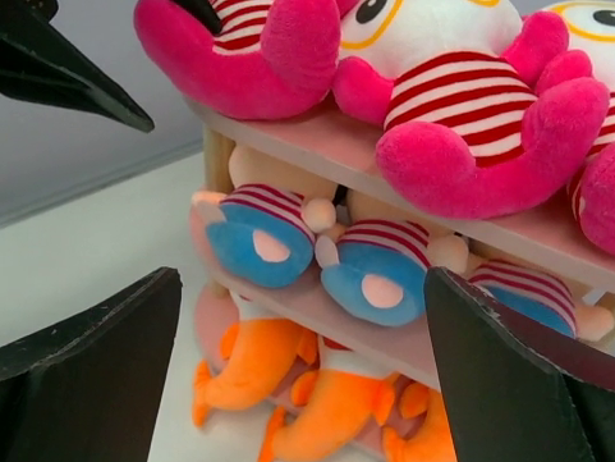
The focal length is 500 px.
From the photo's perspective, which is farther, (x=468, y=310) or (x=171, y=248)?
(x=171, y=248)

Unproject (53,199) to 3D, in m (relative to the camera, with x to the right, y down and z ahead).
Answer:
(-0.382, -0.048, 0.753)

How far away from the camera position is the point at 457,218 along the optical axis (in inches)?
10.18

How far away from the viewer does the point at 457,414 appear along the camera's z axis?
0.394 feet

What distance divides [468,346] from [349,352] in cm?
37.4

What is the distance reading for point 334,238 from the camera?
0.40m

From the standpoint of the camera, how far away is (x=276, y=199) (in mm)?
399

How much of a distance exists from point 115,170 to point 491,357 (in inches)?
31.88

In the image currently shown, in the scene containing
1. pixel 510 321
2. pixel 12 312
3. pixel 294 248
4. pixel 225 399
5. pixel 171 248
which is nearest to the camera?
pixel 510 321

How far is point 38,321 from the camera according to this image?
593 mm

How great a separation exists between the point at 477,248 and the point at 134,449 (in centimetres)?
31.5

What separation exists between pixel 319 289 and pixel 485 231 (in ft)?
0.58

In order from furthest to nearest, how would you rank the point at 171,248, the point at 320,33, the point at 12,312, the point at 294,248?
the point at 171,248 → the point at 12,312 → the point at 294,248 → the point at 320,33

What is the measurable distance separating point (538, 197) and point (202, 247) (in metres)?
0.29

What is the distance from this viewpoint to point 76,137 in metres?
0.75

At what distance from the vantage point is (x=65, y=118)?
724mm

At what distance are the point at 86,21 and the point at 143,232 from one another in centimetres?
29.3

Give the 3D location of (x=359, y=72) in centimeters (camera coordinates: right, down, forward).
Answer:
(2.9, -8.6, 26.8)

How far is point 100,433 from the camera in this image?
9.6cm

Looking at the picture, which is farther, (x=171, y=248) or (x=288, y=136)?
(x=171, y=248)

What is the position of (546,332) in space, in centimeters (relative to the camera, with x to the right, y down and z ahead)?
(4.6, 1.9, 9.6)

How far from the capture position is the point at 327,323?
412 mm

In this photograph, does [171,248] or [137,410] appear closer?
[137,410]
